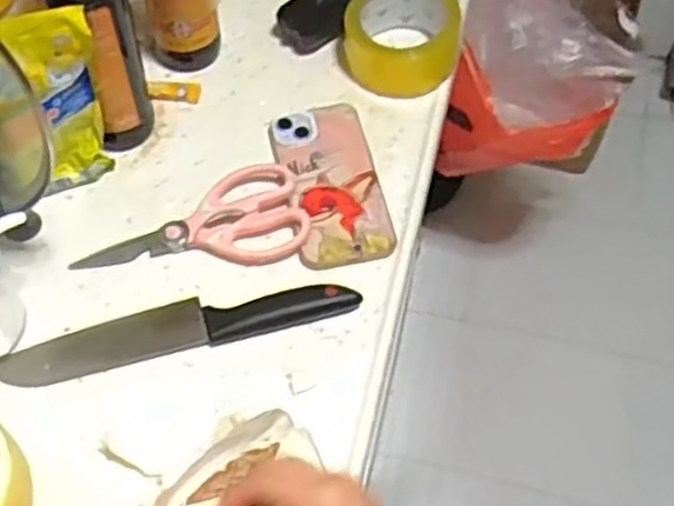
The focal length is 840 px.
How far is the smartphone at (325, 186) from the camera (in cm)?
70.6
